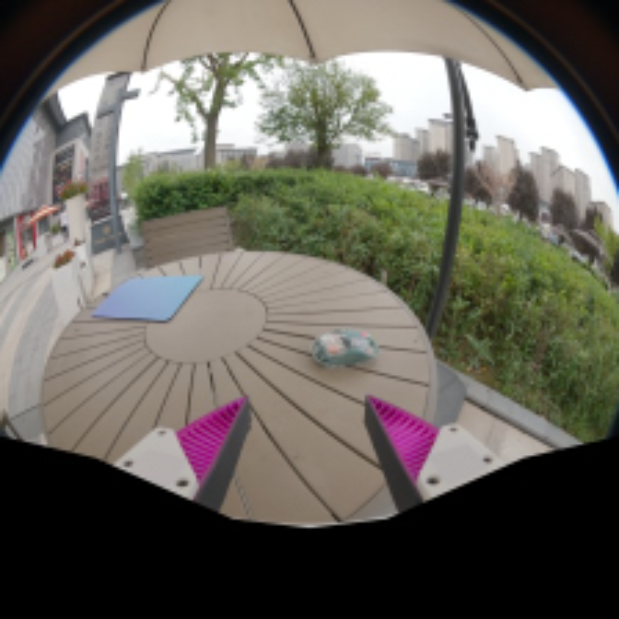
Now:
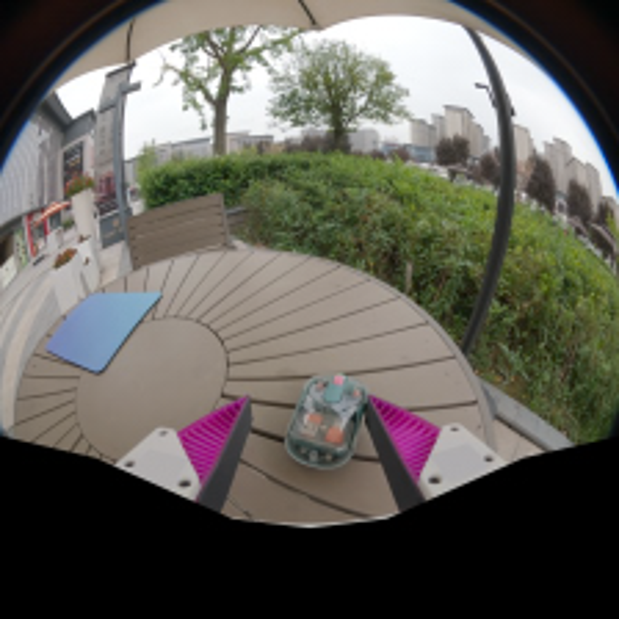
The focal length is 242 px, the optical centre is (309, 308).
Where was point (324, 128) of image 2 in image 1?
[308, 143]
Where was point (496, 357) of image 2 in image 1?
[465, 350]
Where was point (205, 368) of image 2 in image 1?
[254, 311]
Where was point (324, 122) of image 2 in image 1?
[309, 139]
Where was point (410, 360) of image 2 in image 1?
[375, 307]
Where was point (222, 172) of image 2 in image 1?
[213, 186]
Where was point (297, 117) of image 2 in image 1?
[283, 133]
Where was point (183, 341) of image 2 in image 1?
[233, 300]
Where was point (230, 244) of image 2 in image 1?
[233, 250]
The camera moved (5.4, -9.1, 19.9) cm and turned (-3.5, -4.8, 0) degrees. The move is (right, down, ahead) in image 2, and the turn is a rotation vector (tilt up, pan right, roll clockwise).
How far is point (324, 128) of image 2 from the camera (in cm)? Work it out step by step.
Match in image 1: (308, 143)
Lens distortion: too large to triangulate
Estimated depth ≈ 512.1 cm
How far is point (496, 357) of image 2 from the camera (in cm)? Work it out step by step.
Match in image 1: (465, 350)
Lens distortion: too large to triangulate
Estimated depth ≈ 104.1 cm
